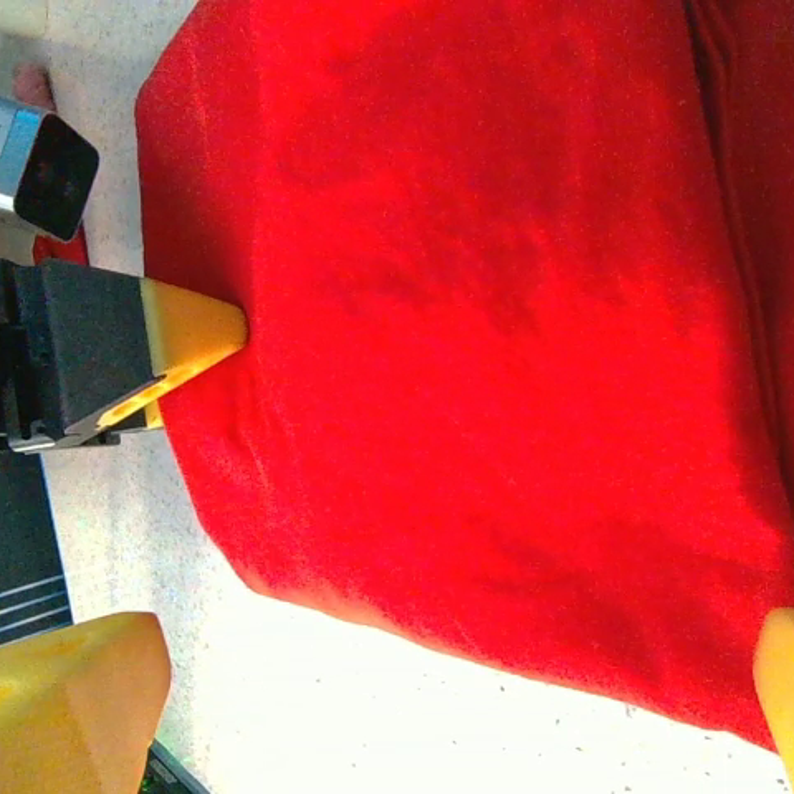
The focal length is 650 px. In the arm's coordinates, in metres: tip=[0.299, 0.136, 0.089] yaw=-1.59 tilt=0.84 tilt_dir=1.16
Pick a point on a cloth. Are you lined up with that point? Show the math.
Cloth: at (520, 430)
Spot straight below the gripper: (687, 522)
Offset right in the image ≈ -0.044 m
Offset up in the image ≈ 0.014 m
Image right, in the arm's axes = (cos(yaw), sin(yaw)) = (cos(-1.59), sin(-1.59)) = (-0.019, -1.000)
Image up, in the arm's axes = (-sin(yaw), cos(yaw)) = (1.000, -0.019)
Move = offset right * image right + offset up * image up = -0.044 * (-0.019, -1.000) + 0.014 * (1.000, -0.019) = (0.015, 0.044) m
New position = tip + move = (0.299, 0.136) + (0.015, 0.044) = (0.314, 0.180) m
Length of the move = sqrt(0.015^2 + 0.044^2) = 0.046 m
Lined up (within 0.02 m)? 0.046 >= 0.02, so no
